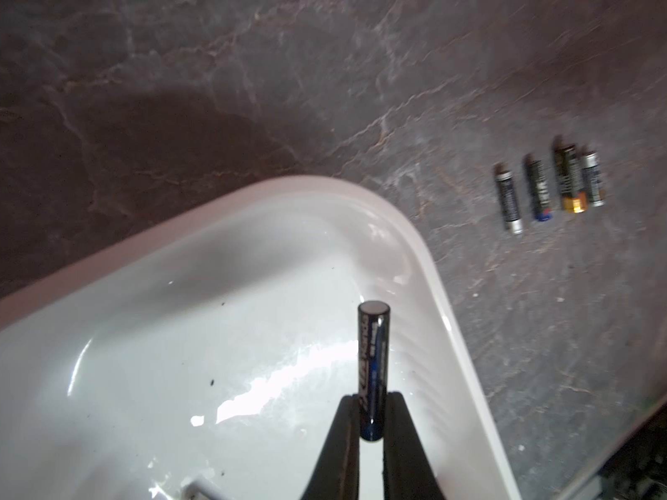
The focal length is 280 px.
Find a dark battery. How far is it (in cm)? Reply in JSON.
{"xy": [593, 176], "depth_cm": 23.0}
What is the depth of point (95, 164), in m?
0.115
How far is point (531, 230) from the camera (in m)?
0.219
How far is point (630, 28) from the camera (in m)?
0.236
